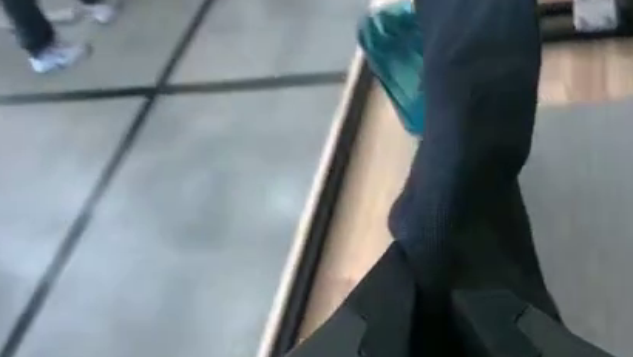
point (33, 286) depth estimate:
2.09 m
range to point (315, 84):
2.18 m
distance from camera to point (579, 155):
0.55 m
